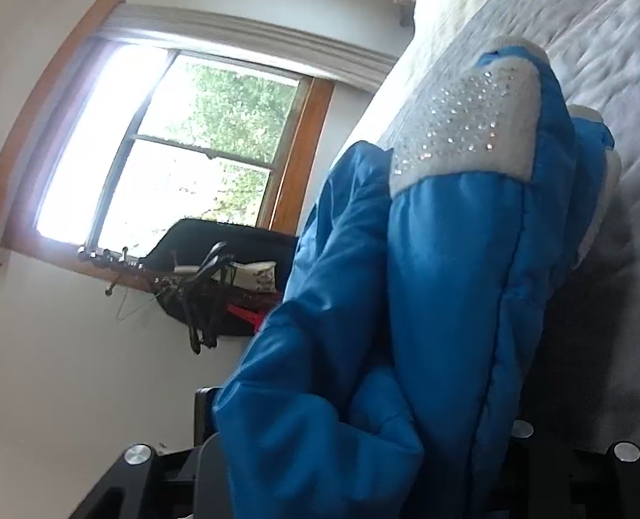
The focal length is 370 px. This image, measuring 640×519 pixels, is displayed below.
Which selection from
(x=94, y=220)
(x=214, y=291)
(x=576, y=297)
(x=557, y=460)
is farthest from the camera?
(x=94, y=220)

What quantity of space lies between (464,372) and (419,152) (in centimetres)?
5.4

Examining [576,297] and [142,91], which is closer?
[576,297]

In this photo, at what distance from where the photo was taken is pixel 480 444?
0.206ft

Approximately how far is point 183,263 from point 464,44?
4.588 feet

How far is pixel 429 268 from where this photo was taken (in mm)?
76

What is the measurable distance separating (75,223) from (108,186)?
288 mm

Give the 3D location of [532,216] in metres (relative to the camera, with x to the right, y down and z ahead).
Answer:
(0.044, -0.009, 0.067)

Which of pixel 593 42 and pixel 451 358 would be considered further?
pixel 593 42

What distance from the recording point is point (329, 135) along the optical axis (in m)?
2.114

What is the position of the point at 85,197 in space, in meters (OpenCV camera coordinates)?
(-1.385, -0.358, 1.814)

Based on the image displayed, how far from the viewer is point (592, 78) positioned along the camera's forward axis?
0.161 meters

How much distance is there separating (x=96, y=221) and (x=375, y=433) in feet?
7.095

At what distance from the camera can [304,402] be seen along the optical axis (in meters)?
0.071

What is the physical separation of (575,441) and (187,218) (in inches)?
63.41

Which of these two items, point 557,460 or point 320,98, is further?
point 320,98

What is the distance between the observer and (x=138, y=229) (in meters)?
1.873

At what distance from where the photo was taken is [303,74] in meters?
2.214

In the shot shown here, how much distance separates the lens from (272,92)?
222.6 cm

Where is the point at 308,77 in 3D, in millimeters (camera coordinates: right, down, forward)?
(-111, -1179, 2195)

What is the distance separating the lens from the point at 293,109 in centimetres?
219.5

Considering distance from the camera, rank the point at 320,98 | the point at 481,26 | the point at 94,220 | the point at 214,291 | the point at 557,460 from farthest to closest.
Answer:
the point at 320,98, the point at 94,220, the point at 214,291, the point at 481,26, the point at 557,460
